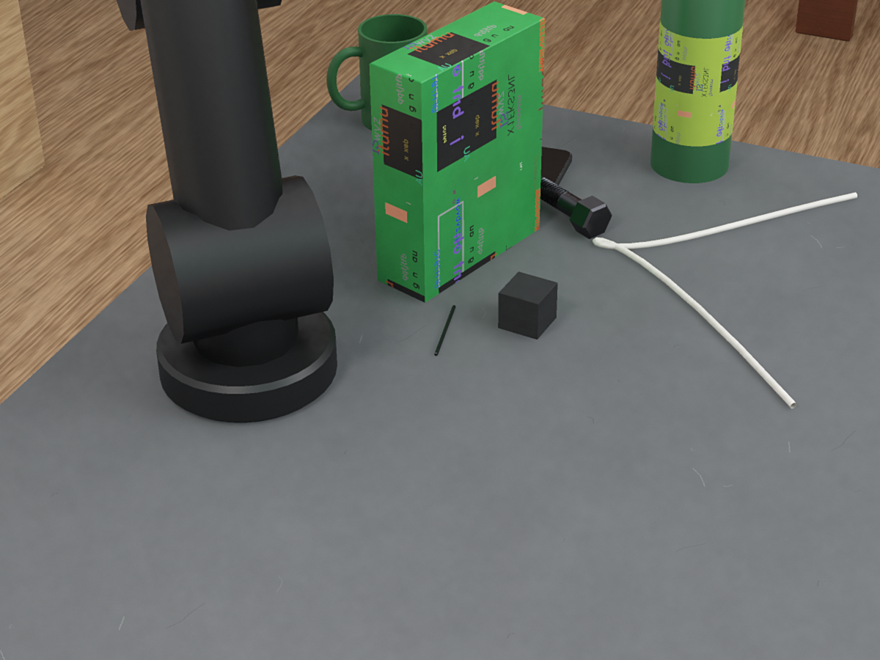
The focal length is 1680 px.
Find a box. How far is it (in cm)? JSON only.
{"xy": [457, 148], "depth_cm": 139.6}
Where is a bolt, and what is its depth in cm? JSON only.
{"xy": [579, 210], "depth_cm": 151.9}
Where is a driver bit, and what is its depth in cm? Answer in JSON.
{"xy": [444, 330], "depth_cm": 140.6}
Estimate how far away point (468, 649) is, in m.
1.107
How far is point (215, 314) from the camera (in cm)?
125.9
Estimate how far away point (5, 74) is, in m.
3.189
